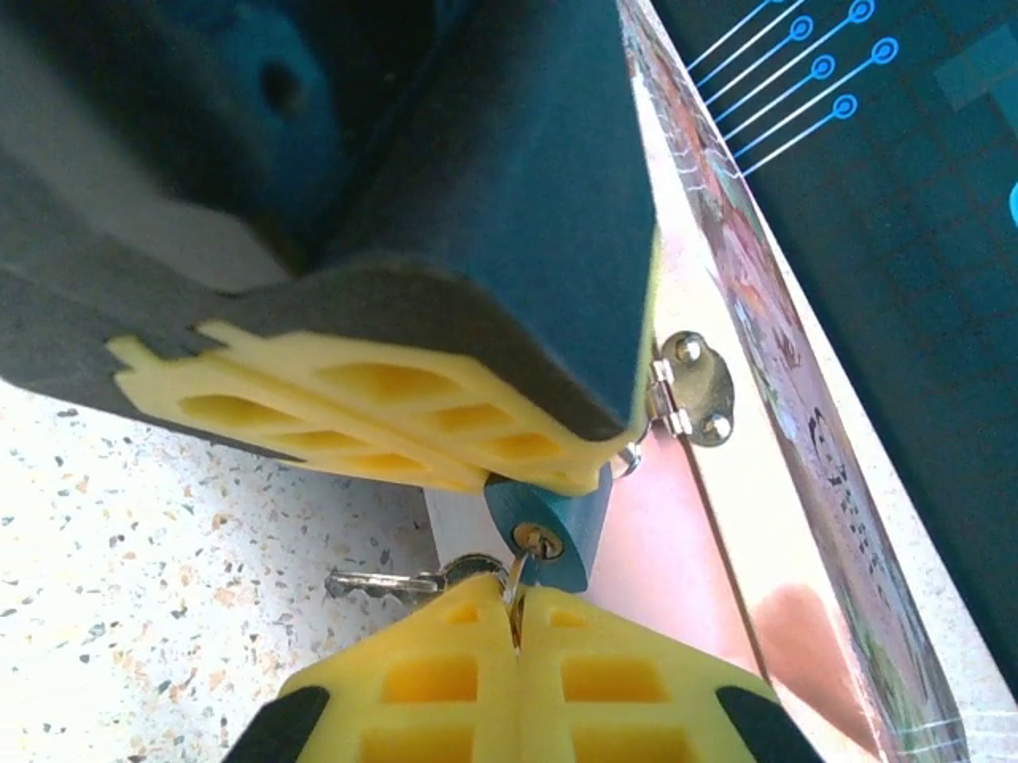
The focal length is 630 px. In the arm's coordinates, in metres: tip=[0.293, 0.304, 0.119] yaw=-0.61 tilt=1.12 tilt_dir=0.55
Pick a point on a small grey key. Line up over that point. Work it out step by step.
Small grey key: at (517, 585)
Spot straight below the gripper: (269, 671)
Gap right in the picture ≈ -0.004 m
Gap up in the picture ≈ 0.004 m
Picture right, in the arm's axes = (cos(yaw), sin(yaw)) = (cos(-0.61), sin(-0.61)) = (0.820, -0.573)
Picture up, in the arm's axes = (-sin(yaw), cos(yaw)) = (0.573, 0.820)
Move = gap right × picture right + gap up × picture up = -0.004 × (0.820, -0.573) + 0.004 × (0.573, 0.820) = (-0.001, 0.006) m
Goal = tip + move = (0.293, 0.304) + (-0.001, 0.006) = (0.292, 0.310) m
Length of the move = √((-0.001)² + 0.006²) = 0.006 m
Already lined up (within 0.02 m)? 0.006 < 0.02, so yes
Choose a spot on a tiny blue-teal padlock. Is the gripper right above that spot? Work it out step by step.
Tiny blue-teal padlock: at (552, 517)
Spot straight below the gripper: (269, 671)
Gap right in the picture ≈ -0.002 m
Gap up in the picture ≈ 0.013 m
Picture right, in the arm's axes = (cos(yaw), sin(yaw)) = (cos(-0.61), sin(-0.61)) = (0.820, -0.573)
Picture up, in the arm's axes = (-sin(yaw), cos(yaw)) = (0.573, 0.820)
Move = gap right × picture right + gap up × picture up = -0.002 × (0.820, -0.573) + 0.013 × (0.573, 0.820) = (0.006, 0.012) m
Goal = tip + move = (0.293, 0.304) + (0.006, 0.012) = (0.299, 0.316) m
Length of the move = √(0.006² + 0.012²) = 0.013 m
Lined up (within 0.02 m)? 0.013 < 0.02, so yes
